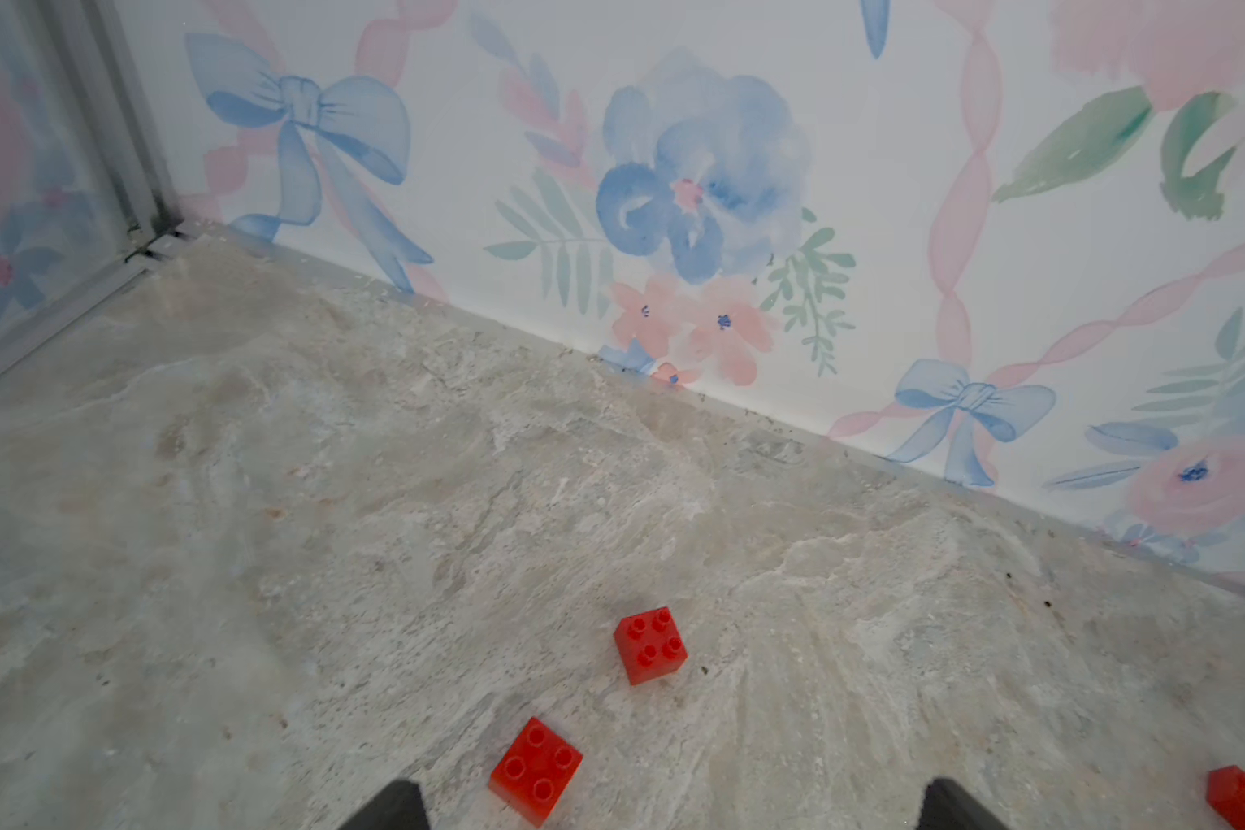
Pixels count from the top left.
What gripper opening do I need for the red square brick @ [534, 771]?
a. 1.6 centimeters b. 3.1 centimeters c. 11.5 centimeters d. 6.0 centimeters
b. 3.1 centimeters
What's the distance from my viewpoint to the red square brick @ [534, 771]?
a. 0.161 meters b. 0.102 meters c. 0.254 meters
c. 0.254 meters
